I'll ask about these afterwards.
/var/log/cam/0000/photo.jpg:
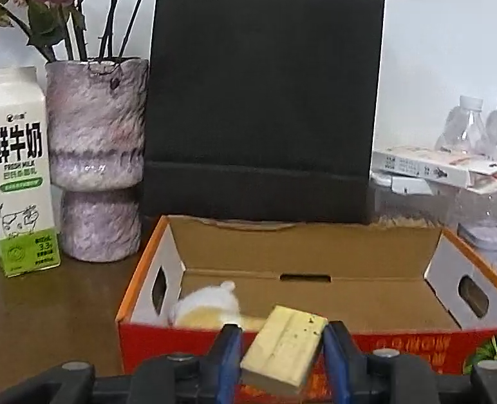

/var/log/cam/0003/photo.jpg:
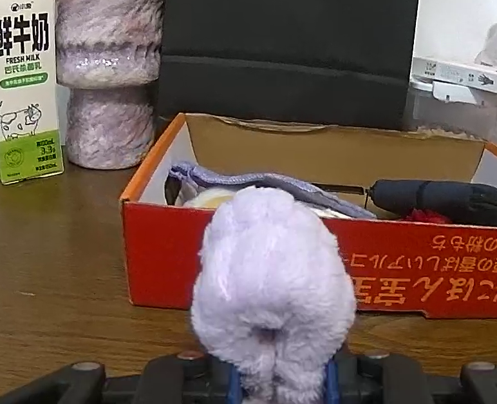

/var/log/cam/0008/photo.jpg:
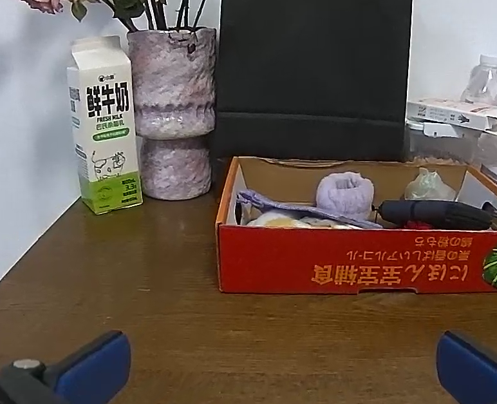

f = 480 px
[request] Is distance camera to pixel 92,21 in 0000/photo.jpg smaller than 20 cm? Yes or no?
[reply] No
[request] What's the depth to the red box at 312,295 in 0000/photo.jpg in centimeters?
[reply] 51.5 cm
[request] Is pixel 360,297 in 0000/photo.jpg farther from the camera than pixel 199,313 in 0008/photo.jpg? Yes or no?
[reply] Yes
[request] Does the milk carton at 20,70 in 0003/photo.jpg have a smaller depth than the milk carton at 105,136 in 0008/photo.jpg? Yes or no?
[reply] Yes
